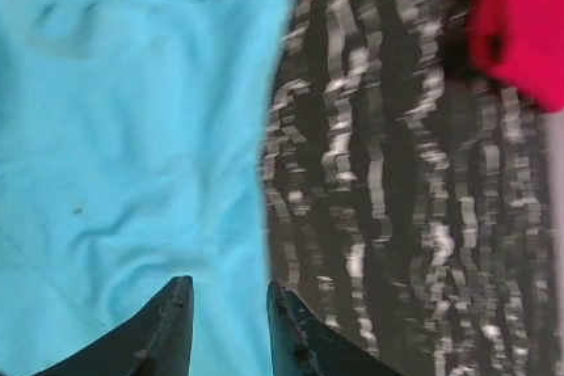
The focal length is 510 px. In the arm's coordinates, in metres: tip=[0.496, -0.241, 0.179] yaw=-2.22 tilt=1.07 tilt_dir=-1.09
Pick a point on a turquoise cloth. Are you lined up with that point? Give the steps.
Turquoise cloth: at (64, 146)
Where the gripper would land if it went straight down: (55, 275)
Gap right in the picture: about 0.002 m
Gap up in the picture: about 0.069 m
Picture right, in the arm's axes = (cos(yaw), sin(yaw)) = (cos(-2.22), sin(-2.22)) = (-0.605, -0.797)
Picture up, in the arm's axes = (-sin(yaw), cos(yaw)) = (0.797, -0.605)
Move = gap right * picture right + gap up * picture up = 0.002 * (-0.605, -0.797) + 0.069 * (0.797, -0.605) = (0.054, -0.043) m
Goal = tip + move = (0.496, -0.241) + (0.054, -0.043) = (0.550, -0.284) m
Distance to move = sqrt(0.054^2 + (-0.043)^2) = 0.069 m
Lined up (within 0.02 m)? 0.069 >= 0.02, so no
